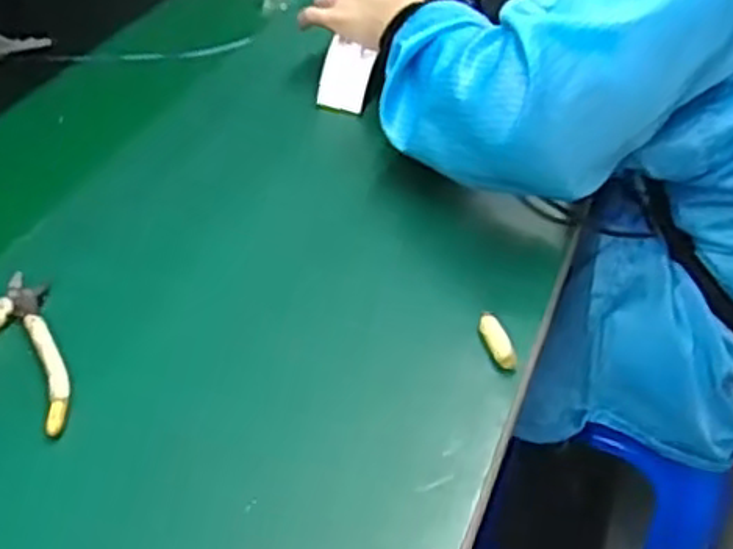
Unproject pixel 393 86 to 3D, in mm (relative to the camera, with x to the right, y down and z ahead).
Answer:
(23, -150, 758)

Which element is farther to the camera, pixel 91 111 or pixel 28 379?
pixel 91 111

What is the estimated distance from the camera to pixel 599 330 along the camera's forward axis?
90.3cm

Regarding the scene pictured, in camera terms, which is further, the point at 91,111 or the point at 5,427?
the point at 91,111

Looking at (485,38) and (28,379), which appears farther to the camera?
(485,38)

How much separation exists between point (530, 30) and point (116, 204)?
350 millimetres

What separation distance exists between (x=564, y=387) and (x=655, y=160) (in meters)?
0.25

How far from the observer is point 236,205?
2.552ft

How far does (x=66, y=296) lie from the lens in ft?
2.15

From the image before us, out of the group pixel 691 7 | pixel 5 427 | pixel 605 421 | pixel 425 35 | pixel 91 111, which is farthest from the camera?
pixel 605 421

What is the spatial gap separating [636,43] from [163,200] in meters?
0.39

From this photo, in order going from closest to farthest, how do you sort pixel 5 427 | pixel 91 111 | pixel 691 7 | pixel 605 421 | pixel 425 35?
pixel 5 427
pixel 691 7
pixel 425 35
pixel 91 111
pixel 605 421

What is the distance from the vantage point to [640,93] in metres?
0.67

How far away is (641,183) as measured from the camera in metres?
0.93

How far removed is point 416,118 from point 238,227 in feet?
0.55

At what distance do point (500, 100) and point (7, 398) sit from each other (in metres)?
0.38

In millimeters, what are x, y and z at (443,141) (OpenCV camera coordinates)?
(60, -100, 704)

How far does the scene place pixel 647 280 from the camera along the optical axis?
87.9 cm

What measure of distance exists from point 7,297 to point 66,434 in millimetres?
130

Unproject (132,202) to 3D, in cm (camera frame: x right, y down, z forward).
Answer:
(-18.5, -5.5, 75.9)

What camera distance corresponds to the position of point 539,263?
0.70 meters

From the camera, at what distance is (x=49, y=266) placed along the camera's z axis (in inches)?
26.87

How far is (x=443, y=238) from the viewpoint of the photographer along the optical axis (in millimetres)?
742
